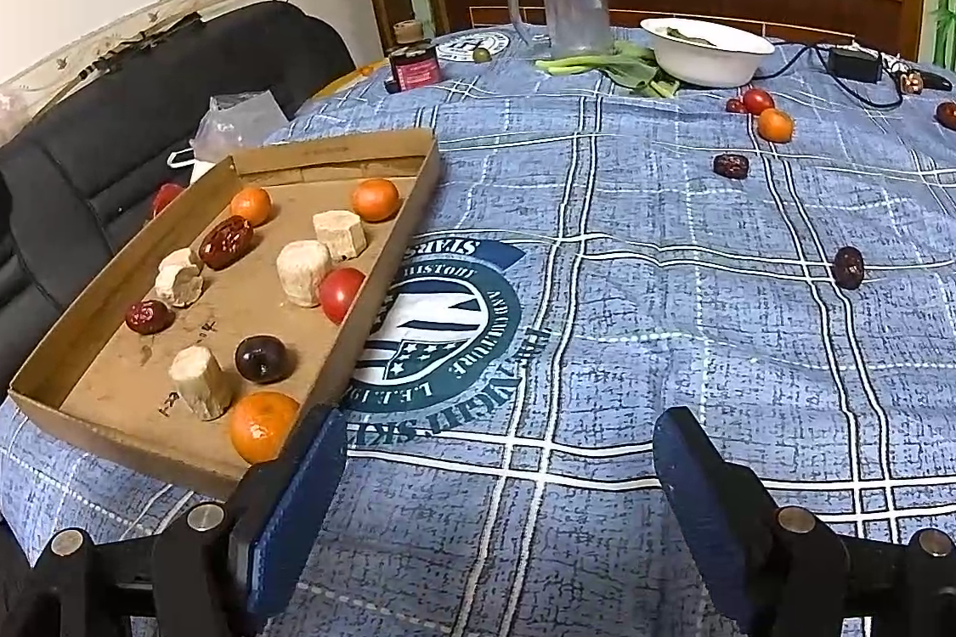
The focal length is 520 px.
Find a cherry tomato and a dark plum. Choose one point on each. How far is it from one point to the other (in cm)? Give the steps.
Cherry tomato: at (341, 293), depth ≈ 26.7 cm
Dark plum: at (262, 357), depth ≈ 24.1 cm
Difference in the image plane ≈ 4.7 cm
Depth difference = 26.7 - 24.1 = 2.6 cm
Total distance = sqrt(difference in the image plane^2 + depth difference^2) = sqrt(4.7^2 + 2.6^2) = 5.4 cm
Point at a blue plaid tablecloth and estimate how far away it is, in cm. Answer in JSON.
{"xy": [676, 580], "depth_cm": 15.0}
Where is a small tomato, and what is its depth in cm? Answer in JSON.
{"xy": [757, 102], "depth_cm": 42.9}
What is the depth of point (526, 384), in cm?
23.5
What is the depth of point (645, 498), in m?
0.181
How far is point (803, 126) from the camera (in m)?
0.404
